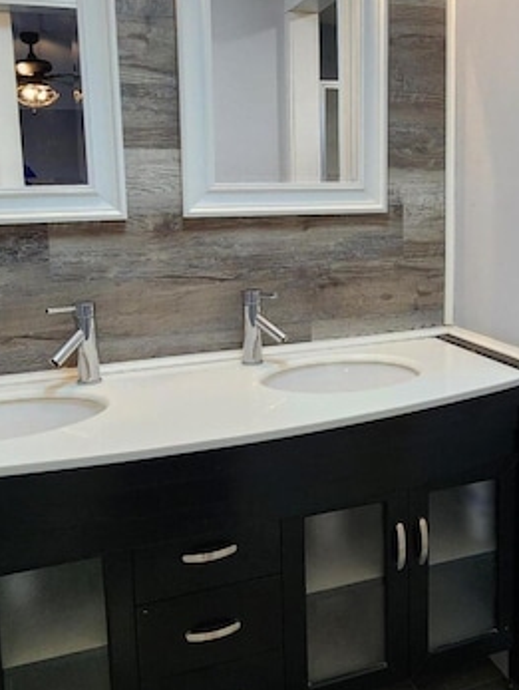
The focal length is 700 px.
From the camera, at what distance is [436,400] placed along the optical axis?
4.76ft

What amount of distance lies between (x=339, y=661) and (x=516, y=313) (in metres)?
0.90

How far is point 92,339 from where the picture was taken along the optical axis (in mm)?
1651

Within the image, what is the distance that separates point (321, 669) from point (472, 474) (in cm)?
53

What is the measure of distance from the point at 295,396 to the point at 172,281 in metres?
0.46

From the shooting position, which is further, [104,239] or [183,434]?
[104,239]

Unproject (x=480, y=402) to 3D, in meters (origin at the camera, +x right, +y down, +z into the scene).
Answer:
(0.49, 0.12, 1.52)

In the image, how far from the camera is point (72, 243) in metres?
1.67

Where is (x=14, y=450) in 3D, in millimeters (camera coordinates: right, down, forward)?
(-417, 175, 1296)

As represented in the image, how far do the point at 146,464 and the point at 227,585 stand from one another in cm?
32

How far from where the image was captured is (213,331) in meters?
1.81

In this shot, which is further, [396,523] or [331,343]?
[331,343]

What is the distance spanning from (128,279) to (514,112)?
1015 millimetres

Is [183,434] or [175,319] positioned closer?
[183,434]

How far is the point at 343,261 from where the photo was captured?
1.86 m

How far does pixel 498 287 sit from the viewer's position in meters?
1.75

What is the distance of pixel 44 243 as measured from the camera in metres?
1.66

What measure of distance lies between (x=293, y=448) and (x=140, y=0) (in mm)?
1071

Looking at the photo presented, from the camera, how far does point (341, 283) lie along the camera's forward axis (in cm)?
187

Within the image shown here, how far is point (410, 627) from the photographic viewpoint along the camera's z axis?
1.60 m

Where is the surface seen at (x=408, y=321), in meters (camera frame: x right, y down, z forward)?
(0.43, -0.07, 1.95)
